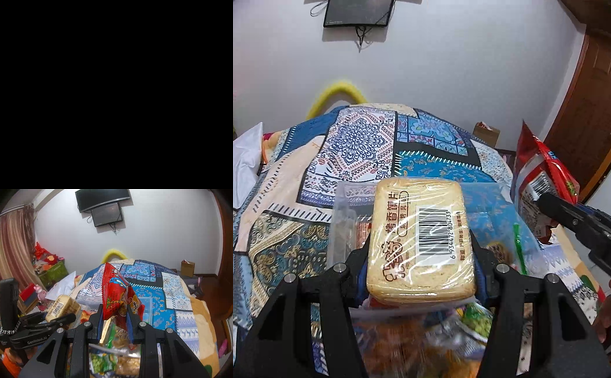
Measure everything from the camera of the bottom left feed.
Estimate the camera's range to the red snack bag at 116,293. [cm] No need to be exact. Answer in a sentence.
Looking through the camera, the red snack bag at 116,293 is about 10 cm away.

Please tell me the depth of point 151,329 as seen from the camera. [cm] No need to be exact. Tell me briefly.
Point 151,329 has a depth from the camera of 7 cm.

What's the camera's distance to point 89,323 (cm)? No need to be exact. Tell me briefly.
Point 89,323 appears at a camera distance of 8 cm.

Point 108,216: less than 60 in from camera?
yes

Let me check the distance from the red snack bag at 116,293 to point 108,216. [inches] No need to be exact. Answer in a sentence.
In the real scene, the red snack bag at 116,293 and point 108,216 are separated by 47 in, point to point.

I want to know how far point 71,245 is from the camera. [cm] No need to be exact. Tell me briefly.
The camera sees point 71,245 at a depth of 132 cm.

